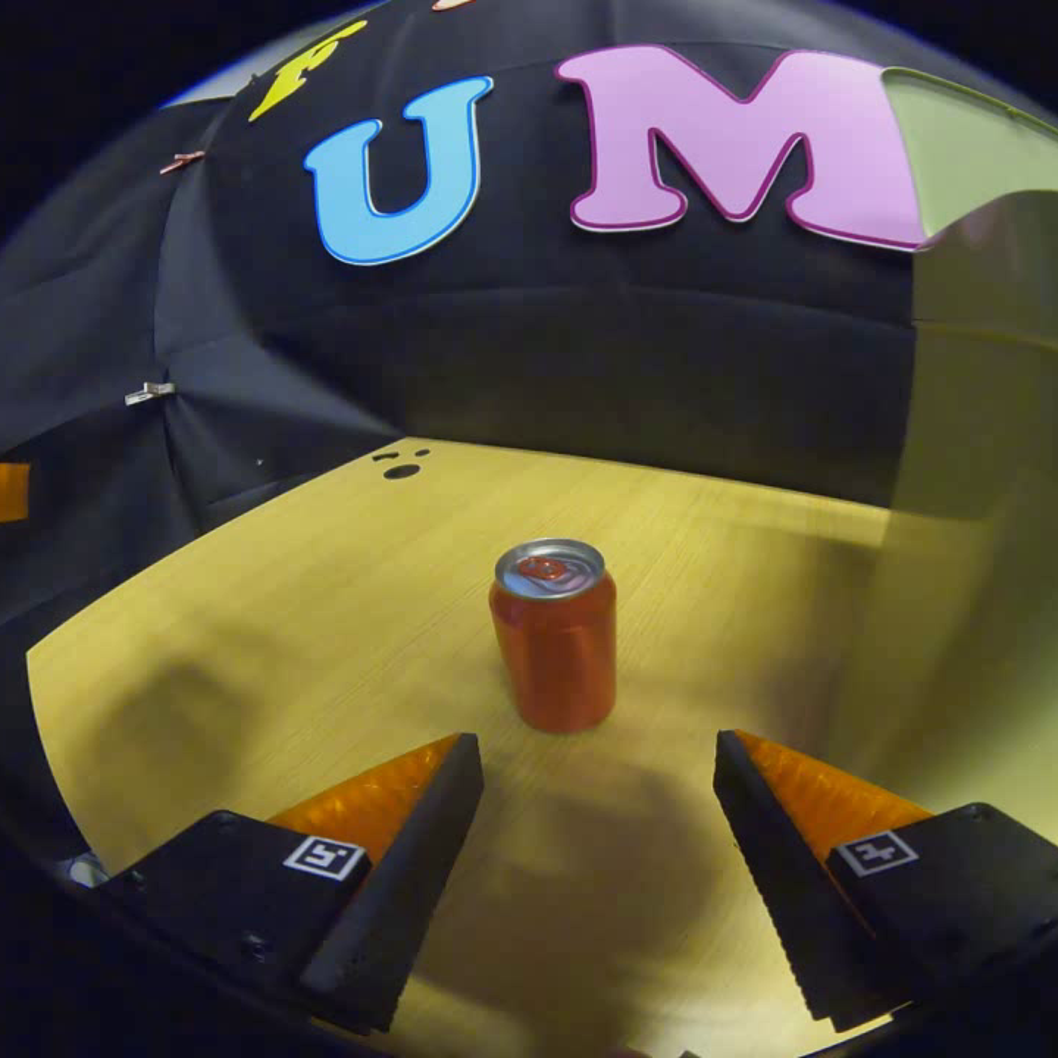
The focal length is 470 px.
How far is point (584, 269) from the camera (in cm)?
41.8
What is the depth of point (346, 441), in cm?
79.3
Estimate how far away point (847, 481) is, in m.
0.494
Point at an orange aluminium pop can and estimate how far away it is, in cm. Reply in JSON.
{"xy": [551, 592], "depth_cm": 20.3}
